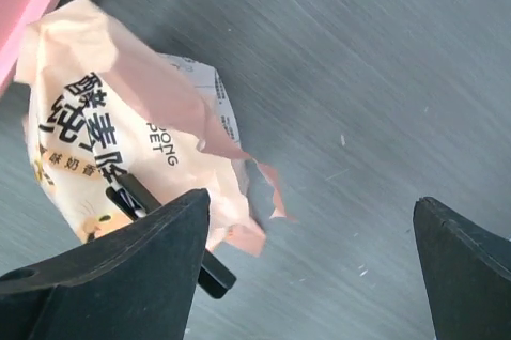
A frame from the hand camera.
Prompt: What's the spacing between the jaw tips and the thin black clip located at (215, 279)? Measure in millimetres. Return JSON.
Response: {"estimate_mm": 139}

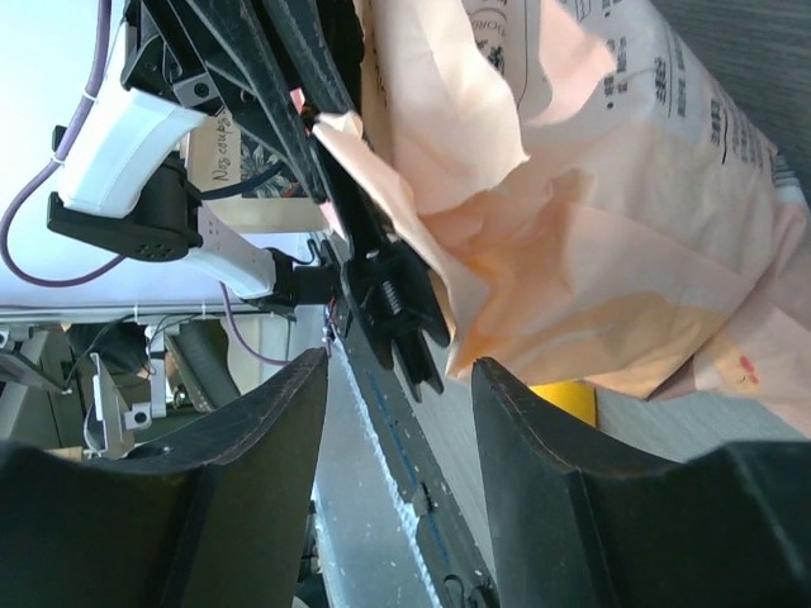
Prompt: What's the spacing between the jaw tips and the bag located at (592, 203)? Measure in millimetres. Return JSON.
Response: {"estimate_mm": 79}

